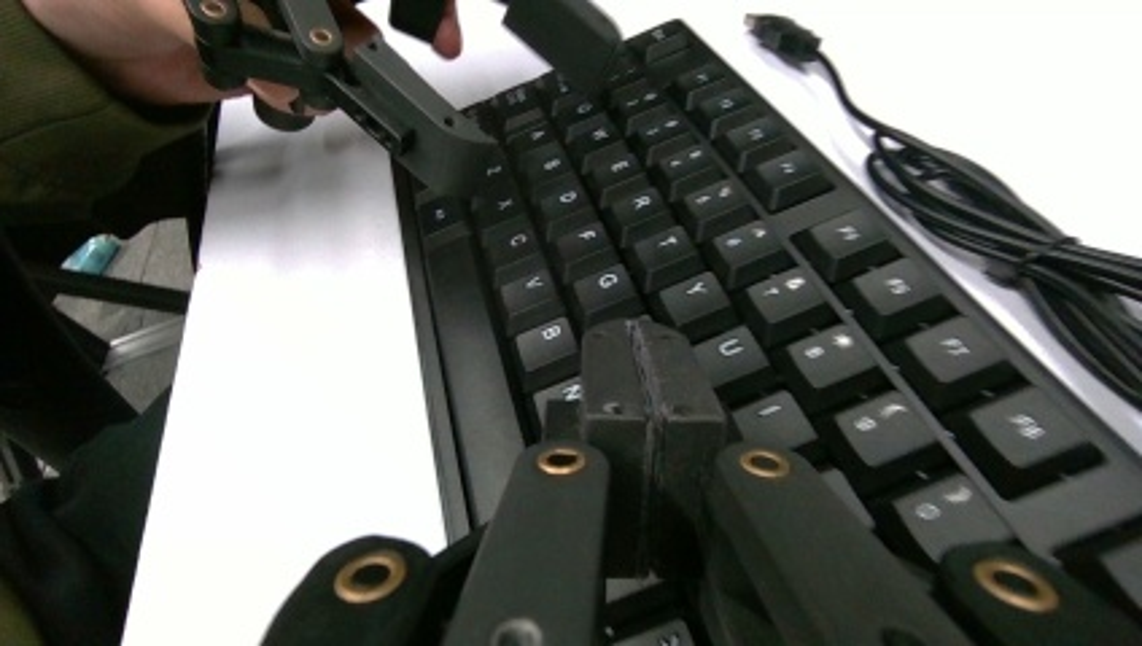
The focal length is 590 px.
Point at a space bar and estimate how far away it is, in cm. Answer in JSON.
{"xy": [486, 423], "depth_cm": 14.2}
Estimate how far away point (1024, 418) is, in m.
0.108
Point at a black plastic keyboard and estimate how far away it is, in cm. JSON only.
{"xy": [663, 208], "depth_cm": 16.8}
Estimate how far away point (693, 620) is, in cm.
10.6
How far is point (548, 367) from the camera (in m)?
0.146
